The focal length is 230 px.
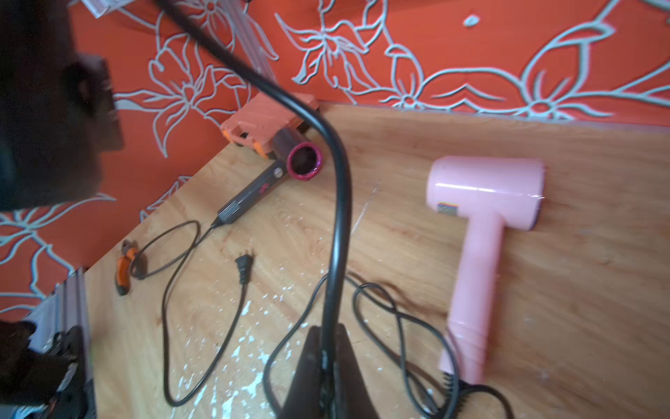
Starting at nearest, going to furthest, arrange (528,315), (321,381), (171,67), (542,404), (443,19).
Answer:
(321,381)
(542,404)
(528,315)
(443,19)
(171,67)

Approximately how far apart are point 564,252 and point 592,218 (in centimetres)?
5.5

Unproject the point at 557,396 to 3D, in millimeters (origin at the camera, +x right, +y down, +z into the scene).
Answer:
(190, 149, 195)

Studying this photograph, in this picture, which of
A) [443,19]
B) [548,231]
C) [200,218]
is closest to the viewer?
[548,231]

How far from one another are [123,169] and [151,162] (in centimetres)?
6.5

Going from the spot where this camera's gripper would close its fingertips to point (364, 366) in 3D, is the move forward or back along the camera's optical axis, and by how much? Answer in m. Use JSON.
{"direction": "forward", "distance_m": 0.161}

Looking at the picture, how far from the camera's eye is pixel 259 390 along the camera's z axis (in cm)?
27.8

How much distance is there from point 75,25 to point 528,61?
86.4 centimetres

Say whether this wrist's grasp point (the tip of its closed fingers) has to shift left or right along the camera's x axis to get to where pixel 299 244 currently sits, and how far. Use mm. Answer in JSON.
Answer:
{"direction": "left", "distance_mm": 49}

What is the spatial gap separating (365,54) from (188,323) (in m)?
0.601

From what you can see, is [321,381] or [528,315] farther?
[528,315]

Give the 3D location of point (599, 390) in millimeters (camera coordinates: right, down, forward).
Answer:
(219, 140, 189)

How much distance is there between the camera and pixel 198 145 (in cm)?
73.1

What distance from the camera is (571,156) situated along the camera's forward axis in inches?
12.48

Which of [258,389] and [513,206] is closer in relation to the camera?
[513,206]

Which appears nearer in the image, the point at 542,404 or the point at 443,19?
the point at 542,404

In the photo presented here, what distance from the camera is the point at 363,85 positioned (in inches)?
23.14

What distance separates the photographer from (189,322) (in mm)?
376

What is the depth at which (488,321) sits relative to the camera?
220 millimetres

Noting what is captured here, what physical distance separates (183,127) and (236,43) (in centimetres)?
29.6

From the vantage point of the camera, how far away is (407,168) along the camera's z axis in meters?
0.411

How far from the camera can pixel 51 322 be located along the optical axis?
50.8 cm

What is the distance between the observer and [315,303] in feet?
1.050

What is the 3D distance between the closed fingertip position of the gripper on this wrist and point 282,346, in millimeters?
245

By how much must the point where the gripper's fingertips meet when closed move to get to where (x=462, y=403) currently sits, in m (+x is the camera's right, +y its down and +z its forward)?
(0.121, 0.117, 0.116)

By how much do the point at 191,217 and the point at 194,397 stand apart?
0.368 metres

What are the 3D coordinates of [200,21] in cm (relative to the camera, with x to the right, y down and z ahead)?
(-35.1, -47.0, 64.8)
